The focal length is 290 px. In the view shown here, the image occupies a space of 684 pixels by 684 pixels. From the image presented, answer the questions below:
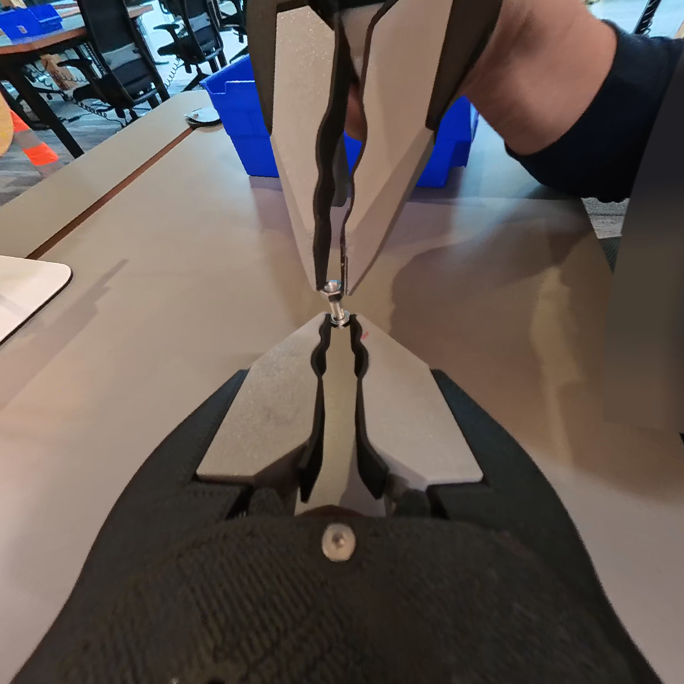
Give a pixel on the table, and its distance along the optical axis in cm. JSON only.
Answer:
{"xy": [148, 296], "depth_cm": 27.6}

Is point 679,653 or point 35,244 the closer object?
point 679,653

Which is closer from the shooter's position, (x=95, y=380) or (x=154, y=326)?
(x=95, y=380)

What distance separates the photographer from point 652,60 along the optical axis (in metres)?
0.19

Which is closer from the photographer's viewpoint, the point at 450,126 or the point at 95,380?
the point at 95,380

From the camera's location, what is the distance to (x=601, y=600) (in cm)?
4.6

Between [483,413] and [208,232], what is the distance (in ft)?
1.14

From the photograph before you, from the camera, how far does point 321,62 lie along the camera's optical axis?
0.345 feet

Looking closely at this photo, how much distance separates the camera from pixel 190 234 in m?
0.33

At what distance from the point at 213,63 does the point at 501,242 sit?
180.08 inches

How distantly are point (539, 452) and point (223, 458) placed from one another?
0.571 ft

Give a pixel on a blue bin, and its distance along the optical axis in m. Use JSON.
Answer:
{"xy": [244, 122], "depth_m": 0.334}

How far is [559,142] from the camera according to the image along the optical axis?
0.731 feet

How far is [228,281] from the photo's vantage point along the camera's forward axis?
27.7 centimetres

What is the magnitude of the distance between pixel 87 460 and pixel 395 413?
0.721ft

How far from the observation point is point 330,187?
0.12m

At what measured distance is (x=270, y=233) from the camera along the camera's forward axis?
0.32 metres

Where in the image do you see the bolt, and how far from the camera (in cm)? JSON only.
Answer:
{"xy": [336, 307], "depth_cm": 13.5}

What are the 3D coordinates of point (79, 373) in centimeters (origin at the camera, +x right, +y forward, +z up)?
(-21.0, 23.0, -2.6)

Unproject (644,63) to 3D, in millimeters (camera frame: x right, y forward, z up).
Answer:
(204, 193, 187)
